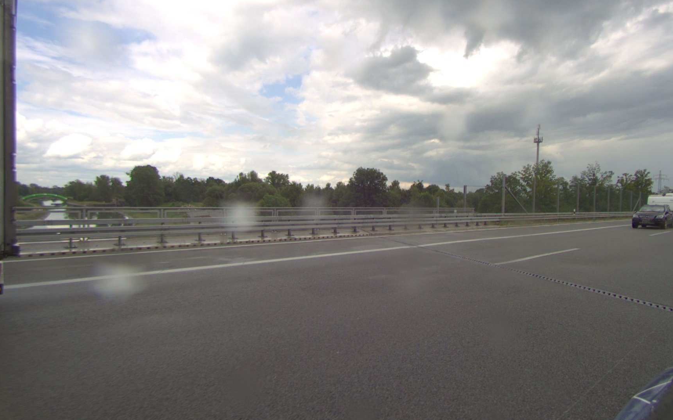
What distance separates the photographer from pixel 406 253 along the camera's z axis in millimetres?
11489

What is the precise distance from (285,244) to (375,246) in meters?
3.10

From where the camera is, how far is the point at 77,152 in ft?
16.1

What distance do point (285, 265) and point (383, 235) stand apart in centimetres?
972

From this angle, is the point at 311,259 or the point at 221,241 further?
the point at 221,241

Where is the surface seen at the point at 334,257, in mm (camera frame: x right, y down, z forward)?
(-61, 1210, 10353)

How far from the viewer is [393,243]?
14159mm

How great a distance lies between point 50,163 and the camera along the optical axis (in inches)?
186

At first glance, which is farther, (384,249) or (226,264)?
(384,249)

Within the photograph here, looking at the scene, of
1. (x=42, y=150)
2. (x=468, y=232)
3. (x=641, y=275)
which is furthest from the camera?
(x=468, y=232)

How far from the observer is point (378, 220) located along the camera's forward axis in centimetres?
2032

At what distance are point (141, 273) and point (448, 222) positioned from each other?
67.8 ft

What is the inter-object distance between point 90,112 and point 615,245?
16.9 metres

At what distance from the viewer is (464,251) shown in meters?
12.0

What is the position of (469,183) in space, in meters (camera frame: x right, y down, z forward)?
(10.68, -2.02, 31.39)

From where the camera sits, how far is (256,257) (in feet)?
33.4

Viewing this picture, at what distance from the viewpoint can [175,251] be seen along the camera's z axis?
1148 centimetres

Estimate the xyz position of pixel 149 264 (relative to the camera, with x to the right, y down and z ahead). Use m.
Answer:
(-4.27, 1.21, 8.90)

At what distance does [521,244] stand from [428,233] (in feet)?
18.6

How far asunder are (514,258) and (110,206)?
511 inches

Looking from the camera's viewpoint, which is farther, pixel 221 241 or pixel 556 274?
pixel 221 241

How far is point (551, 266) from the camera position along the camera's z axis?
930cm

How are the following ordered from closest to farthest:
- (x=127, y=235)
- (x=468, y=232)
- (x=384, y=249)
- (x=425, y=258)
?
(x=425, y=258)
(x=384, y=249)
(x=127, y=235)
(x=468, y=232)
